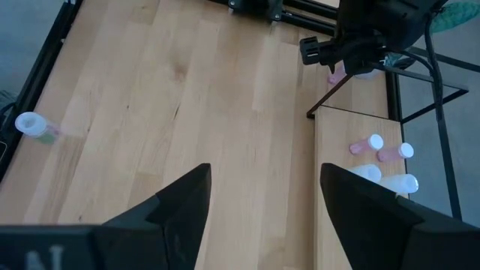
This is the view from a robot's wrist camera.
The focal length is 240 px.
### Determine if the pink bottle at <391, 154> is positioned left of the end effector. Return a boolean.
false

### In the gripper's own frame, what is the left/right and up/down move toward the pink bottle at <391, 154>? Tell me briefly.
Move 27.8 cm right and 14.4 cm down.

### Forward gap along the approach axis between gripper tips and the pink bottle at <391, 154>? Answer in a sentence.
The along-axis distance from the fingertips to the pink bottle at <391, 154> works out to 31.8 cm.

